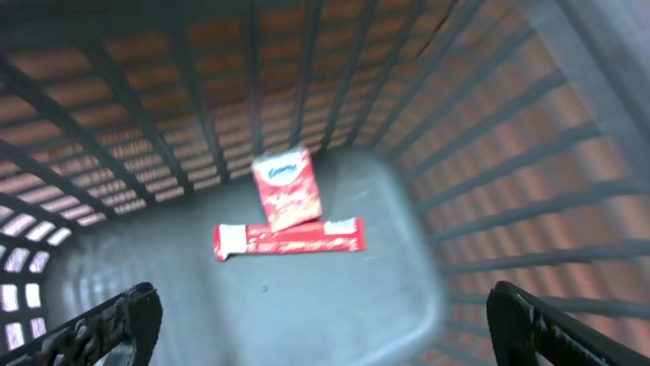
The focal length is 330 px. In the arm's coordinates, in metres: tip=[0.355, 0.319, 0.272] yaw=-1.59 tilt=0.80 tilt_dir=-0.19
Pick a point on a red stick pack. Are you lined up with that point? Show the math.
Red stick pack: at (323, 235)
Going straight down, the gripper lands at: (279, 296)
Gap right in the picture ≈ 0.041 m
Gap up in the picture ≈ 0.061 m
Picture right, in the arm's axes = (cos(yaw), sin(yaw)) = (cos(-1.59), sin(-1.59)) = (-0.019, -1.000)
Picture up, in the arm's axes = (-sin(yaw), cos(yaw)) = (1.000, -0.019)
Move = gap right × picture right + gap up × picture up = 0.041 × (-0.019, -1.000) + 0.061 × (1.000, -0.019) = (0.060, -0.042) m
New position = tip + move = (0.355, 0.319) + (0.060, -0.042) = (0.415, 0.277) m
Length of the move = √(0.060² + (-0.042)²) = 0.073 m
Lined up (within 0.02 m)? 0.073 ≥ 0.02, so no
